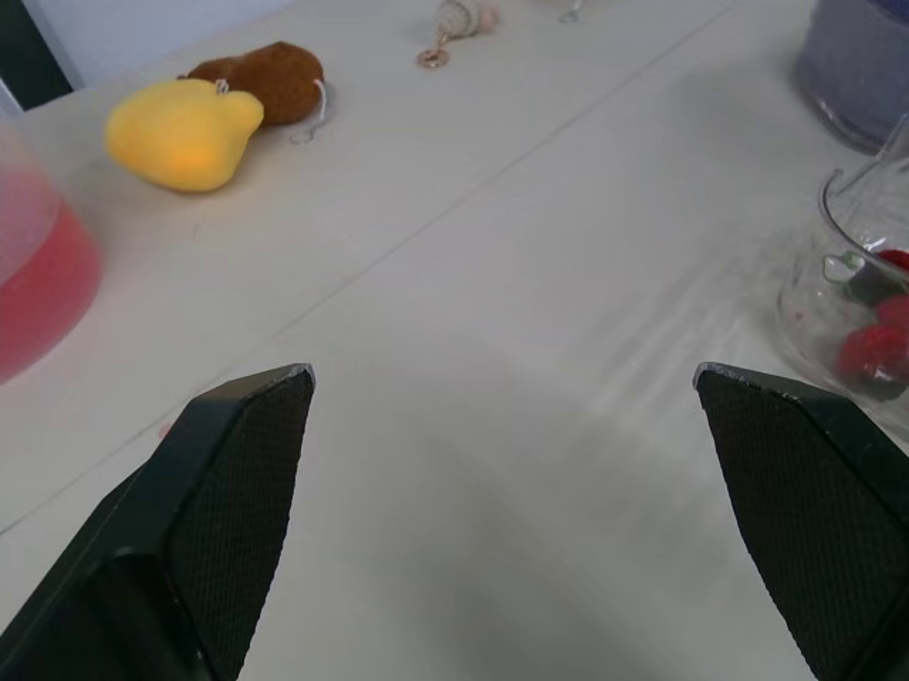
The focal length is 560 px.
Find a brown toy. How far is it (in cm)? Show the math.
Position in the image: (281, 74)
Edge pixels: (249, 52), (268, 124)
Size in pixels = √((268 − 249)² + (124 − 52)²) = 74 px
True size ≈ 5.7 cm
Distance = focal length × true size ÷ size in pixels = 560 × 5.7 ÷ 74 = 43.1 cm
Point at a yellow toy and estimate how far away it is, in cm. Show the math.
Position in the image: (178, 134)
Edge pixels: (111, 112), (243, 150)
Size in pixels = √((243 − 111)² + (150 − 112)²) = 137 px
True size ≈ 9.2 cm
Distance = focal length × true size ÷ size in pixels = 560 × 9.2 ÷ 137 = 37.6 cm
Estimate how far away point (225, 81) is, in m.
0.403
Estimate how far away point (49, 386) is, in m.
0.276
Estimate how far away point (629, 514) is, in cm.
21.6
